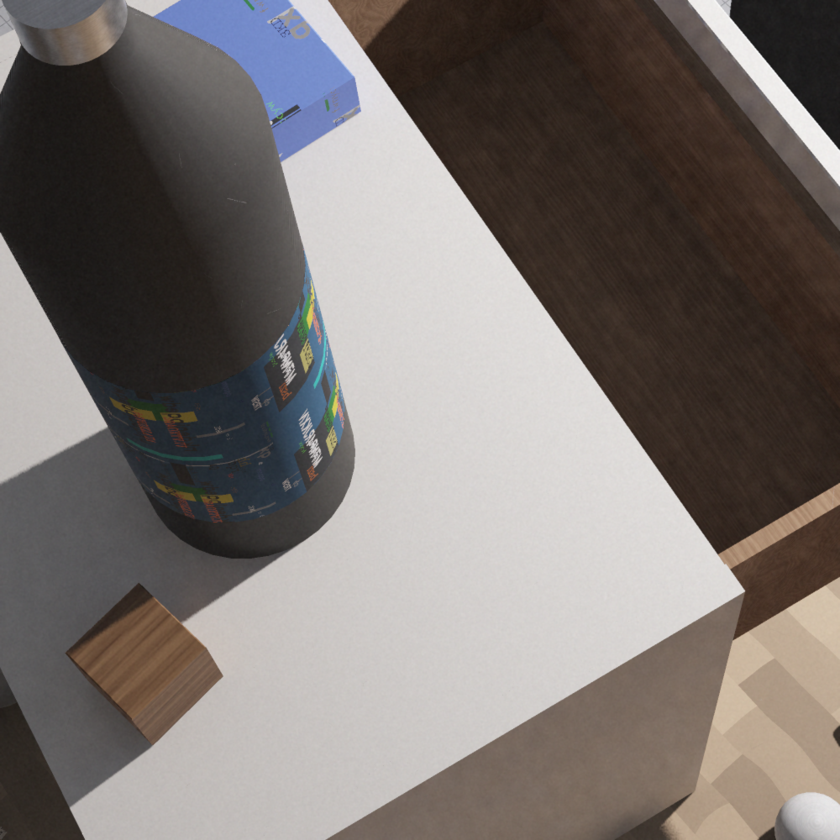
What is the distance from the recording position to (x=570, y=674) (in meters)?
0.710

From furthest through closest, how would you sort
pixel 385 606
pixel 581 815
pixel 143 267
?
pixel 581 815, pixel 385 606, pixel 143 267

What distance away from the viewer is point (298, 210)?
807mm

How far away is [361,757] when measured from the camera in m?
0.703

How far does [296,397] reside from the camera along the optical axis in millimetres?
645

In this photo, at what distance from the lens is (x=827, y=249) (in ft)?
2.731

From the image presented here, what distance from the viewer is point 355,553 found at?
0.738 m

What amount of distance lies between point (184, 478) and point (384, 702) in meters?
0.122

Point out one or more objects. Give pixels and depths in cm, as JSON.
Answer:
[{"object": "cube", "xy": [145, 663], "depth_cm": 68.6}]

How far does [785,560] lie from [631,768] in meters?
0.141

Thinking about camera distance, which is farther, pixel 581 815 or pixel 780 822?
pixel 780 822

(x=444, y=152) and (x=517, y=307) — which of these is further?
(x=444, y=152)

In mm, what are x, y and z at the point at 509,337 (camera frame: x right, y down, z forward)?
(38, -35, 773)

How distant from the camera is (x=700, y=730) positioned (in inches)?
35.15

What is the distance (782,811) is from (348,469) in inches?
14.93

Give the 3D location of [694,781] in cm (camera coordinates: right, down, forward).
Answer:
(14.8, 19.5, 99.5)

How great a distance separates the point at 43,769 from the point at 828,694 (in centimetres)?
44.8

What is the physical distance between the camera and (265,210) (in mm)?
551
